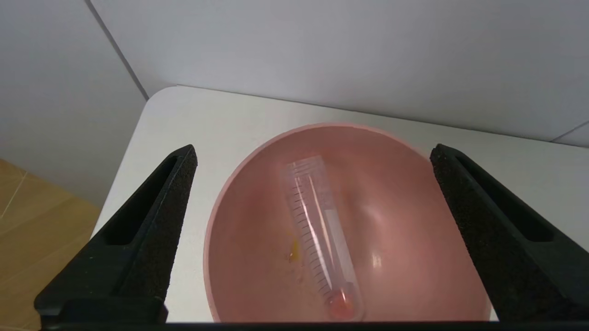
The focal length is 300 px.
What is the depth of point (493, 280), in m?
0.082
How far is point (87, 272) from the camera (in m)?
0.064
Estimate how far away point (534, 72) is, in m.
0.211
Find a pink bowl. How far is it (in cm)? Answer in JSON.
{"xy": [239, 183], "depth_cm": 17.2}
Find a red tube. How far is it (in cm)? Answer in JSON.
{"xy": [319, 238], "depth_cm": 21.8}
